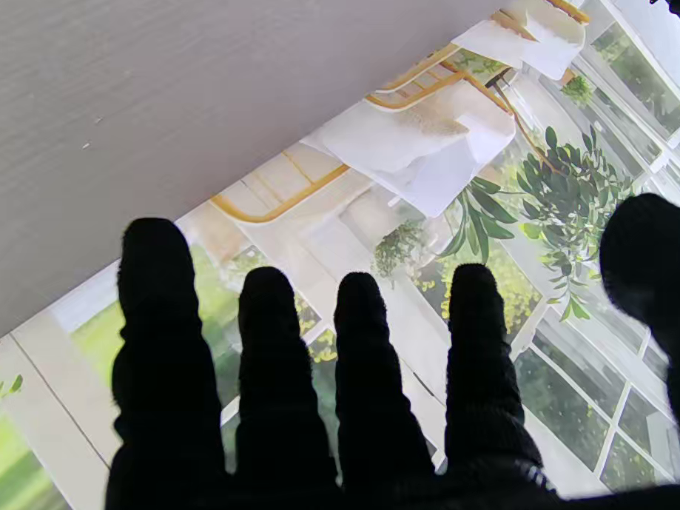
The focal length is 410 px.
camera-to-point (x=372, y=12) distance (cm): 39.4
depth of point (x=236, y=209) (cm): 52.4
point (x=532, y=163) camera depth (cm): 69.7
distance from point (x=372, y=12) to point (x=239, y=93) (cm): 16.3
range to point (x=305, y=297) (cm): 50.6
